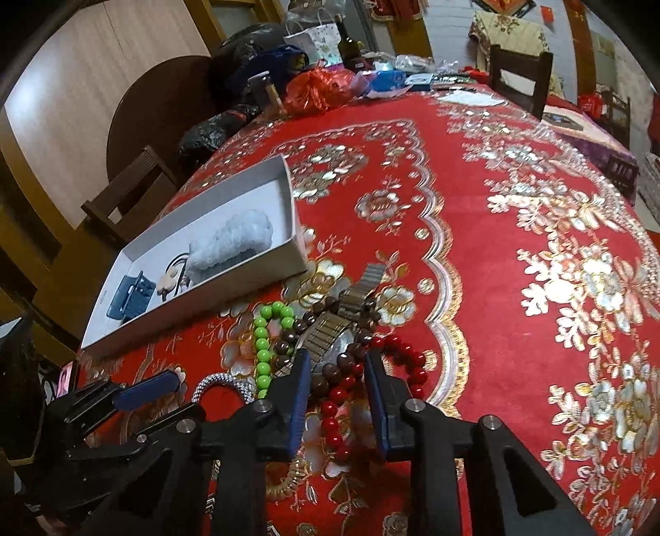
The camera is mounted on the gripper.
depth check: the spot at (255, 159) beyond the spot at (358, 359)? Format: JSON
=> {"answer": true}
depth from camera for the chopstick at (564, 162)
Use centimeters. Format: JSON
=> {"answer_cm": null}
